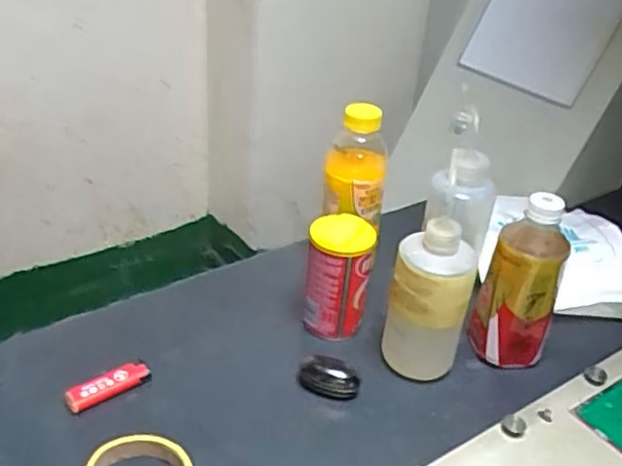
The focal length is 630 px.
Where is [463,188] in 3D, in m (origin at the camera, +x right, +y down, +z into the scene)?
(0.159, -0.047, 0.678)

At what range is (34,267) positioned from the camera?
5.671 feet

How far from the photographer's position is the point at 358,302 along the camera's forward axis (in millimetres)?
666

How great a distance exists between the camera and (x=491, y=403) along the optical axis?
0.622 meters

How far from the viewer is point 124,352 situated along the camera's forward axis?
63.9cm

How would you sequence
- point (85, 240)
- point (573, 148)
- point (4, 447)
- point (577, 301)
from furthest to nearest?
point (85, 240) > point (573, 148) > point (577, 301) > point (4, 447)

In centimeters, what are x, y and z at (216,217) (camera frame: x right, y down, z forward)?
(-28.5, -4.8, 187.8)

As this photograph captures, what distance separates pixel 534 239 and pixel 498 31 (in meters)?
0.484

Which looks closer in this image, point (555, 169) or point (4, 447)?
point (4, 447)

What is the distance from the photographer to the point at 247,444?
1.873 ft

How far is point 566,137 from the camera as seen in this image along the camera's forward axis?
89.0cm

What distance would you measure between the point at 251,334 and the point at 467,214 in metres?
0.270

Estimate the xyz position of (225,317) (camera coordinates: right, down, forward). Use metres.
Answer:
(-0.095, 0.093, 0.694)

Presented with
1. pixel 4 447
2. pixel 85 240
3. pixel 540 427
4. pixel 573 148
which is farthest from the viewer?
pixel 85 240

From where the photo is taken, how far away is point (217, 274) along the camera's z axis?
0.761 m

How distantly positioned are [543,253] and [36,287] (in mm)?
1484

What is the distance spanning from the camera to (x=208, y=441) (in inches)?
22.51

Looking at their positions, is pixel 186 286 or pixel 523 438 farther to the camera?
pixel 186 286

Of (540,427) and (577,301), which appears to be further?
(577,301)

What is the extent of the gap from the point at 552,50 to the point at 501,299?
505mm

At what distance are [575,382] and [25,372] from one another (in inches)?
21.38

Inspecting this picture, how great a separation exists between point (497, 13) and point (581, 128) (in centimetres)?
21.8

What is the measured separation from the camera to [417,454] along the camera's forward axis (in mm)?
559
